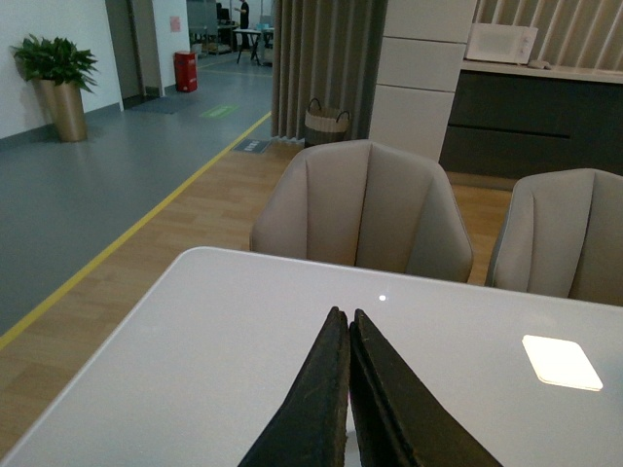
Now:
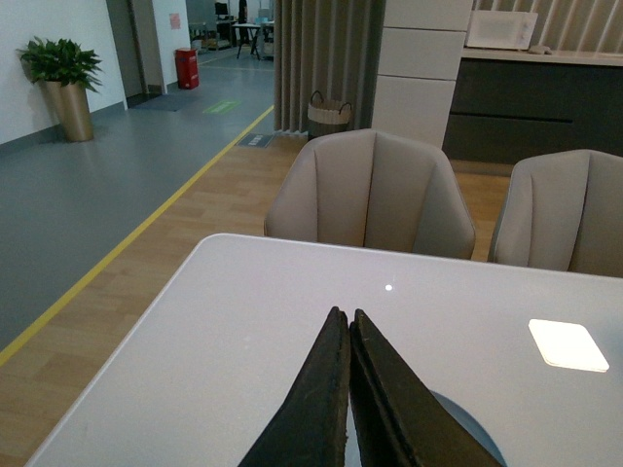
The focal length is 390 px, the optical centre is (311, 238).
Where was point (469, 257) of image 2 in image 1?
[466, 279]
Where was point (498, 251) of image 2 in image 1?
[497, 273]
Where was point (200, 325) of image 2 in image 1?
[172, 348]
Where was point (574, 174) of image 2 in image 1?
[578, 194]
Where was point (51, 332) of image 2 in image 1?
[28, 339]
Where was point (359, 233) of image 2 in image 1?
[351, 248]
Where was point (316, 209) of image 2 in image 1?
[306, 222]
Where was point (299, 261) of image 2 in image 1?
[285, 277]
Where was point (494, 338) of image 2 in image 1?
[491, 370]
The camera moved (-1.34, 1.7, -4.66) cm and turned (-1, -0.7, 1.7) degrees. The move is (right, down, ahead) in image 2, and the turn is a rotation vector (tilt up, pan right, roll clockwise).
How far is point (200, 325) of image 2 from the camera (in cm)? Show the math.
Same point in image 1: (172, 348)
Lens distortion: small
Without the rotation = (172, 348) rotated by (1, 0.7, -1.7) degrees = (181, 344)
Shift in x = 181 - 200 = -19 px
Pixels from centre = 181 - 311 = -130 px
Depth = (focal length * move right - pixels from centre * move ahead) / shift = (390 * (-1.34) - (-130) * (-4.66)) / (-19) = (-522.6 - 605.8) / (-19) = -1128.4 / (-19) = 59.4 cm
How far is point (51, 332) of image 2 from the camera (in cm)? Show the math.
Same point in image 1: (28, 339)
Lens distortion: small
Without the rotation = (28, 339) rotated by (1, 0.7, -1.7) degrees = (39, 339)
Shift in x = 39 - 51 = -12 px
Pixels from centre = 39 - 311 = -272 px
Depth = (focal length * move right - pixels from centre * move ahead) / shift = (390 * (-1.34) - (-272) * (-4.66)) / (-12) = (-522.6 - 1267.52) / (-12) = -1790.12 / (-12) = 149.2 cm
